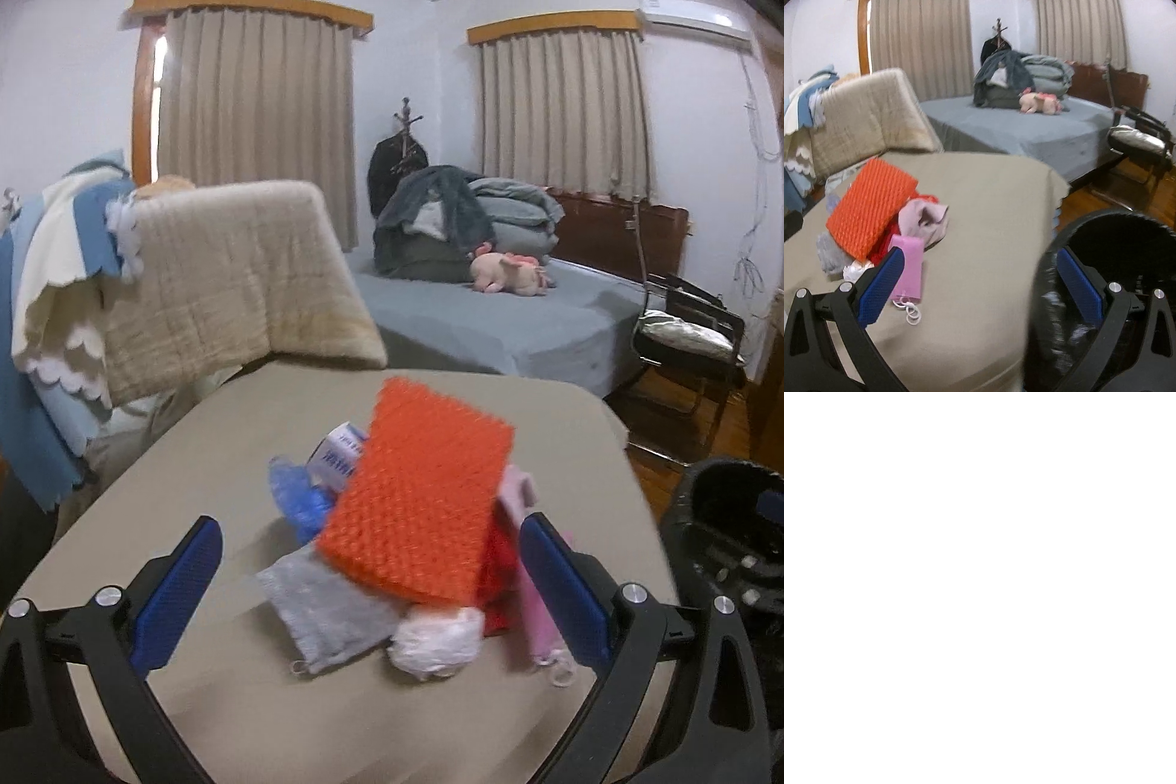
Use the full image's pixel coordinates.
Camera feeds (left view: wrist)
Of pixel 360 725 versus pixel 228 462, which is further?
pixel 228 462

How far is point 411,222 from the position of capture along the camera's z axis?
141.0 cm

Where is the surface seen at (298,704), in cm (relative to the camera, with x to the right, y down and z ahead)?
(-5.4, 19.0, 15.9)

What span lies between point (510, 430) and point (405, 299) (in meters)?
0.938

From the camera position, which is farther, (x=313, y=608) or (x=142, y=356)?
(x=142, y=356)

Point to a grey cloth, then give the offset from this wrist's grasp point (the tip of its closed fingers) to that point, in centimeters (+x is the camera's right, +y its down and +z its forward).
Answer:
(334,615), offset (-2.4, 8.5, 5.3)

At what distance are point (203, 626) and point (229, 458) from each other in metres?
0.203

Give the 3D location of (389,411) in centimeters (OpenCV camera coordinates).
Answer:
(-0.2, 1.3, 25.5)

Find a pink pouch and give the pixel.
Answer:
[536, 609]

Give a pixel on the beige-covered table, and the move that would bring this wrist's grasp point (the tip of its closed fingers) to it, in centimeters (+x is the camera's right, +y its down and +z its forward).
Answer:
(226, 693), offset (-9.5, 14.9, 2.9)

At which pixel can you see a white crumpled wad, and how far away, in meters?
[433,642], 0.168 meters

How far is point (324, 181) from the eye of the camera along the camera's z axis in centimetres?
239.0

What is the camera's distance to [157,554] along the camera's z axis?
25.1cm

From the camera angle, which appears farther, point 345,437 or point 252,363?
point 252,363

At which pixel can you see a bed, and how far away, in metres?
(491, 314), 1.014 metres

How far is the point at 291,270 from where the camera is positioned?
1.704ft

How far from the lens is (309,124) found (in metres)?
2.106

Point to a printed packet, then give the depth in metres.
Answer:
(341, 455), 0.269 metres

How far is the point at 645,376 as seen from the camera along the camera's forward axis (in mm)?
1785

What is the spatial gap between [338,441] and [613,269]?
8.439 feet

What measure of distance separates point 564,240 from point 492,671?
110.53 inches

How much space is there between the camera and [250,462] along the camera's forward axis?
0.371 m

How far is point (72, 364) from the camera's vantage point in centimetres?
29.3
